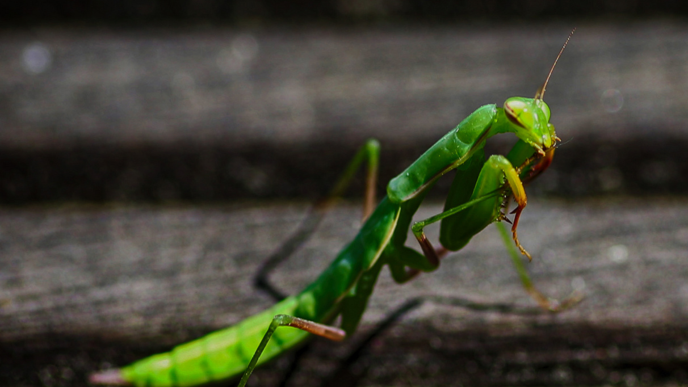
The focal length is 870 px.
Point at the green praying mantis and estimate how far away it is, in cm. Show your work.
Position in the image: (373, 252)
Edges: (94, 383), (571, 33)
Span in pixels = √((571 - 94)² + (383 - 33)²) = 592 px
True span ≈ 5.7 cm
Distance = focal length · true span / span in pixels = 870 · 5.7 / 592 = 8.4 cm
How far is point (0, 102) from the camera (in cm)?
10.5
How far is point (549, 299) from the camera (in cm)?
9.0
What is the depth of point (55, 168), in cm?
9.7
